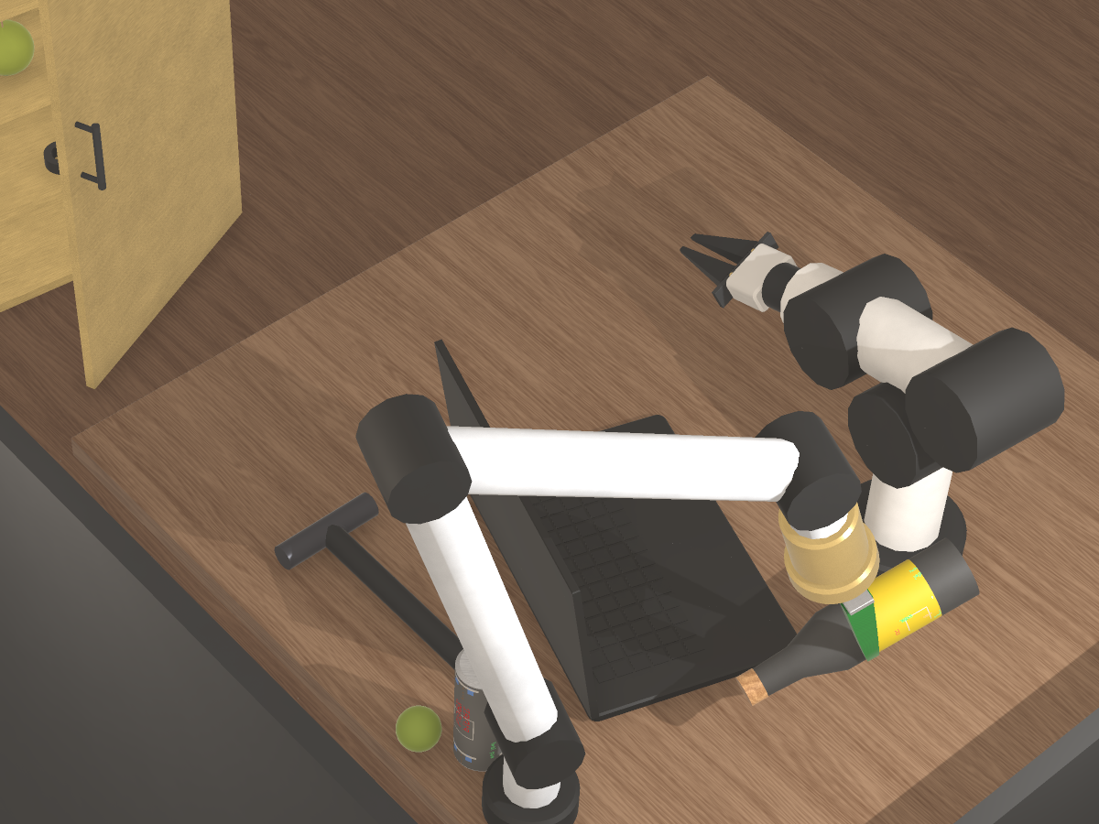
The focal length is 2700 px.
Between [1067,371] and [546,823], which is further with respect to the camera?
[1067,371]

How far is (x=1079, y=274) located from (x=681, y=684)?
171.2 cm

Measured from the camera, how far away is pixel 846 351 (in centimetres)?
255.3

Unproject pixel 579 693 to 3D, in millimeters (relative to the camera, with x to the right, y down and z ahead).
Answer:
(28, 265, 2535)

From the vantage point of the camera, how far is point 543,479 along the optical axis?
2081mm

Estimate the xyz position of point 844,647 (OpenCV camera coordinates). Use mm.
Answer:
(266, 213, 2431)

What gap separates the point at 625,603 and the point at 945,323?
54.1 centimetres

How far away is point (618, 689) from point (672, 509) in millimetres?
234

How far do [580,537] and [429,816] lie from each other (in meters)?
0.799

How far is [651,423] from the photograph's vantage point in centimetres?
278.0

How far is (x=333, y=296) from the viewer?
9.526 ft

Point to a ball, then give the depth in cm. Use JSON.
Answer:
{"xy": [418, 729], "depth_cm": 247.4}

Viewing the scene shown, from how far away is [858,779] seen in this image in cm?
250.2

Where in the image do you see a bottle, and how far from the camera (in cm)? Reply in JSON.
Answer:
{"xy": [896, 618], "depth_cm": 243.5}

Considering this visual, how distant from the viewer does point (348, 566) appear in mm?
2633

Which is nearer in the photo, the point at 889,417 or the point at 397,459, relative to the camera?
the point at 397,459

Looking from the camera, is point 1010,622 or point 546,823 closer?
point 546,823

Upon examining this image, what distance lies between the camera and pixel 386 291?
9.553ft

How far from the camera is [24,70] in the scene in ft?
12.258
